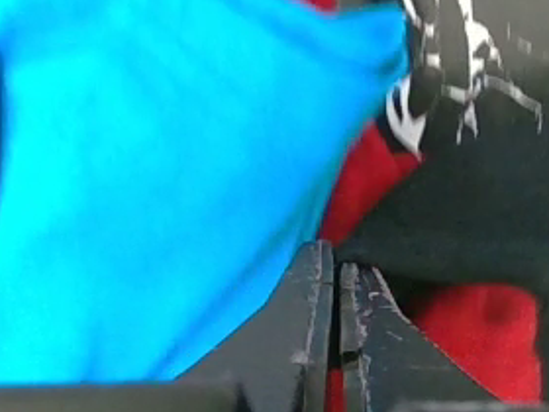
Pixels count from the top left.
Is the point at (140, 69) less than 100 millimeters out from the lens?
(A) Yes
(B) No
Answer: B
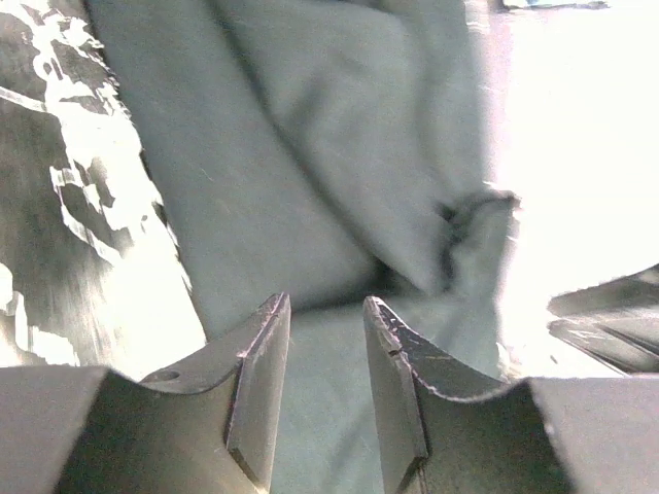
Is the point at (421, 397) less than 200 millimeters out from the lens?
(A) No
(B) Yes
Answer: B
